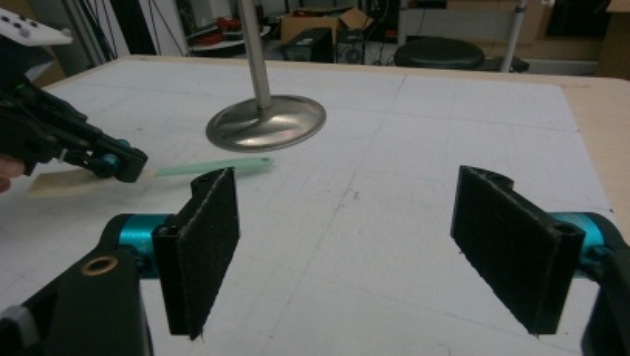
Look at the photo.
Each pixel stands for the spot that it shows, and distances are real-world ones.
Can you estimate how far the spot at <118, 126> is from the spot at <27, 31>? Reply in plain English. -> Best guess: 22 cm.
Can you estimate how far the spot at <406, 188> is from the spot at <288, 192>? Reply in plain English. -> Best guess: 10 cm.
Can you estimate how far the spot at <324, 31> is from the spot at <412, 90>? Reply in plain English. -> Best guess: 174 cm.
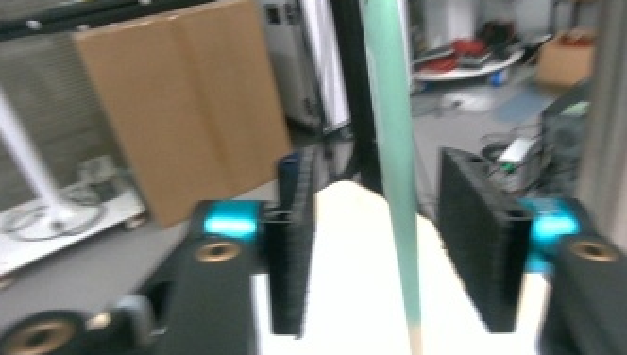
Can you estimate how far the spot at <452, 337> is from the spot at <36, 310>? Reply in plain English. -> Best guess: 172 cm.
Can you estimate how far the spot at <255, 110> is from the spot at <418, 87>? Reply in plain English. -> Best guess: 140 cm.
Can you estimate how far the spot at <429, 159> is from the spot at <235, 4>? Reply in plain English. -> Best guess: 121 cm.
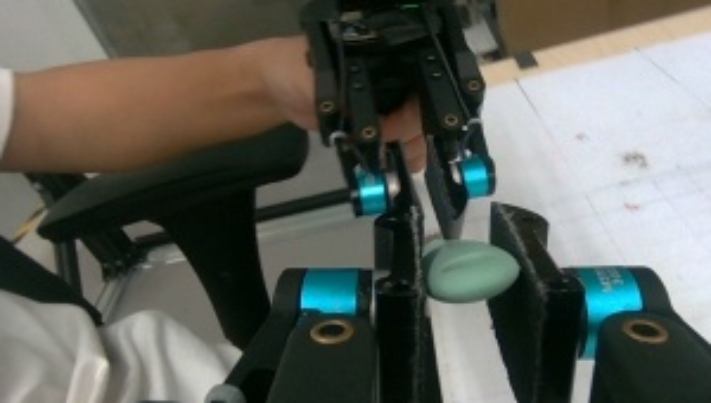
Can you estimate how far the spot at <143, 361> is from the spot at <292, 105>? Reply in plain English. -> Best guess: 21 cm.
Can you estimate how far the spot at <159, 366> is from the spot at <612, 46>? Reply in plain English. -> Best guess: 54 cm.
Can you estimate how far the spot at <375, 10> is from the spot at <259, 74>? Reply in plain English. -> Best guess: 14 cm.
